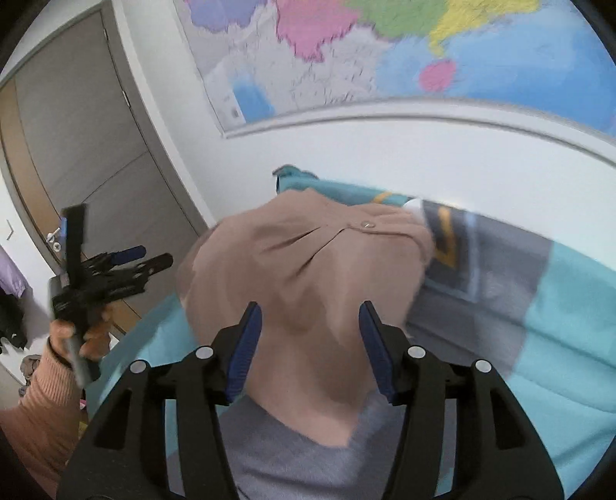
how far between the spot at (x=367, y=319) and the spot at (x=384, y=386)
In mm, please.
It's about 36 millimetres.

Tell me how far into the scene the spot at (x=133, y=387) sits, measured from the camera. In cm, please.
Roughly 5.1 centimetres from the viewpoint.

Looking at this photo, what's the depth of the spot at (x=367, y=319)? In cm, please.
About 10.1 centimetres.

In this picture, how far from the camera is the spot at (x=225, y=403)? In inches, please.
Close to 2.4 inches.

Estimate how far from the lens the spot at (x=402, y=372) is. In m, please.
Depth: 0.068 metres.

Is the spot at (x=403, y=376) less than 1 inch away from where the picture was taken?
no

